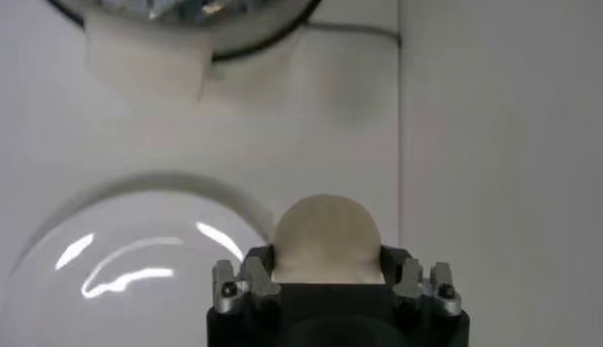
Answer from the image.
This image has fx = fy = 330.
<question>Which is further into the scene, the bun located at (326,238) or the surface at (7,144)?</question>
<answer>The surface at (7,144) lies farther out.</answer>
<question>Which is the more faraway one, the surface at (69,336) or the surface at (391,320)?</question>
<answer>Looks like the surface at (69,336).</answer>
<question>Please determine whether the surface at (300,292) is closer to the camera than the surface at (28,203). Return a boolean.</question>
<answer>True</answer>
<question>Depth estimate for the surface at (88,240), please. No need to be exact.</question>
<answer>Maybe 39 cm.</answer>
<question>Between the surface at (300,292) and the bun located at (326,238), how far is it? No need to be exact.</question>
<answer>Close to 6 cm.</answer>
